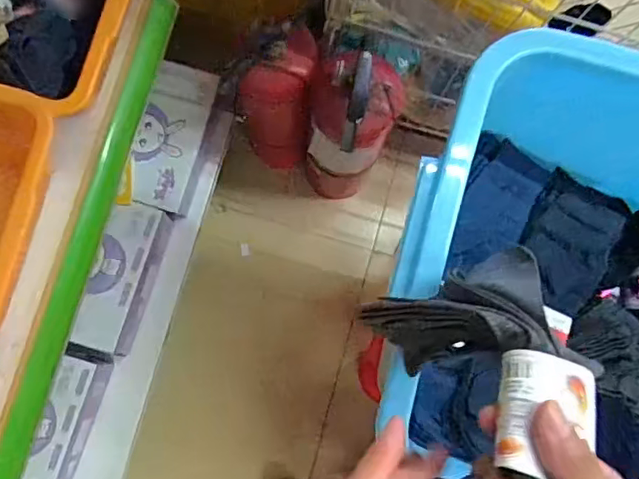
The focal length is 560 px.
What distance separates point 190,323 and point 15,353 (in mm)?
565

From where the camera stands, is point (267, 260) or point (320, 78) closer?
point (320, 78)

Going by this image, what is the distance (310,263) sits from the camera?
115.3cm

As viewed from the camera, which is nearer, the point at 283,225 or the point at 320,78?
the point at 320,78

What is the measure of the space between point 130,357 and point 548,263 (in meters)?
0.704

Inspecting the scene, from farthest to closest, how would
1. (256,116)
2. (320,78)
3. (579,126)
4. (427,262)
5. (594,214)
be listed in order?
(256,116)
(320,78)
(579,126)
(594,214)
(427,262)

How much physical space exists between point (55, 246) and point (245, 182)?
1.756 feet

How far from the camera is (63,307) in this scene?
2.076 ft

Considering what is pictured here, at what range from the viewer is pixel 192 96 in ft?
3.072

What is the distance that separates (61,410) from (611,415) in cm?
74.8

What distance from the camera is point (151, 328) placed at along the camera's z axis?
38.87 inches

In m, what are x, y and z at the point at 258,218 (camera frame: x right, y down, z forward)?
(-0.124, -0.043, 1.145)

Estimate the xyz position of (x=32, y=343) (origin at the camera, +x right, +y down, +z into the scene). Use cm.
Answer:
(-31.1, 11.3, 61.1)

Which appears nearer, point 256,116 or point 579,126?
point 579,126

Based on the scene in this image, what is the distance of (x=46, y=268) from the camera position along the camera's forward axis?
61.8 centimetres

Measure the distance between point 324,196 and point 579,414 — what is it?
0.887 m

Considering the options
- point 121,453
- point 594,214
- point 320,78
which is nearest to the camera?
point 594,214

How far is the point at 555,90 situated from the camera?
2.234 feet

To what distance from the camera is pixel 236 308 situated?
46.15 inches

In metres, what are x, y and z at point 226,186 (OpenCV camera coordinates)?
(-0.185, -0.105, 1.123)

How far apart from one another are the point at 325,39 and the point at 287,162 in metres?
0.327

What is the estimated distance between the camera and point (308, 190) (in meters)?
1.127

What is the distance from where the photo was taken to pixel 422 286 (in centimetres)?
40.4
